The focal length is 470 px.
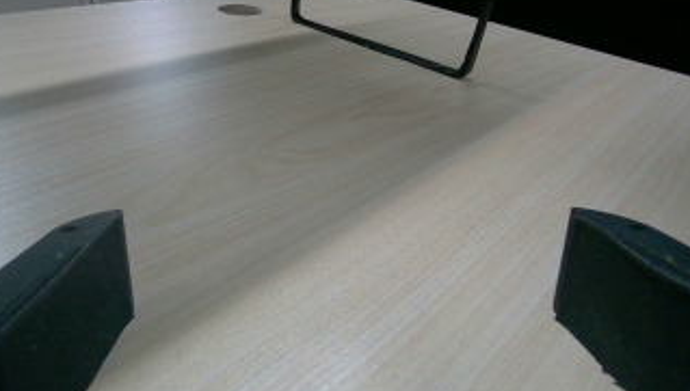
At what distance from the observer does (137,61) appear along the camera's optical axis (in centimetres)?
34.4

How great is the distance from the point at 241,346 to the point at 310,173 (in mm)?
113

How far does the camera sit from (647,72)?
49.4cm

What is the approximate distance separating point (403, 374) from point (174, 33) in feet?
1.23

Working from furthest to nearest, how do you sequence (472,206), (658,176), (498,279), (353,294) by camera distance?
(658,176), (472,206), (498,279), (353,294)

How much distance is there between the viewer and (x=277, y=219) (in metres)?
0.21

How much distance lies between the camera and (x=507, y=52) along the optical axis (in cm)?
49.0

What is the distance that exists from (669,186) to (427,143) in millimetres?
141

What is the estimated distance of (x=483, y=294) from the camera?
18.9 cm

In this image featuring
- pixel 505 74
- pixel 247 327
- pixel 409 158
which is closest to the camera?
pixel 247 327

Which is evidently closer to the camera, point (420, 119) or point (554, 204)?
point (554, 204)

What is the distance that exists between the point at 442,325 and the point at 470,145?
154mm

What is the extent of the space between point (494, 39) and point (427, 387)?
0.46 meters

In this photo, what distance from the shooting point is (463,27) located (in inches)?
22.26

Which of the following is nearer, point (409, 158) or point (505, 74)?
point (409, 158)

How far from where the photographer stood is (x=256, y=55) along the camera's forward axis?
1.276ft

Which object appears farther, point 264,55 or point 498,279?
point 264,55

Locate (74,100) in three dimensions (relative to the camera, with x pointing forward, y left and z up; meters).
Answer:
(0.276, 0.168, 0.059)

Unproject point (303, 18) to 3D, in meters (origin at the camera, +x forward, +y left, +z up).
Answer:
(0.487, 0.044, 0.186)

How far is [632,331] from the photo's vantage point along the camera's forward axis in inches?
2.80

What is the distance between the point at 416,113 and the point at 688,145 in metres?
0.19

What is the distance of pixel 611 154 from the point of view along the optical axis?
31.7 cm

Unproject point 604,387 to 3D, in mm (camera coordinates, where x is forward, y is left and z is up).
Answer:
(161, -85, -63)
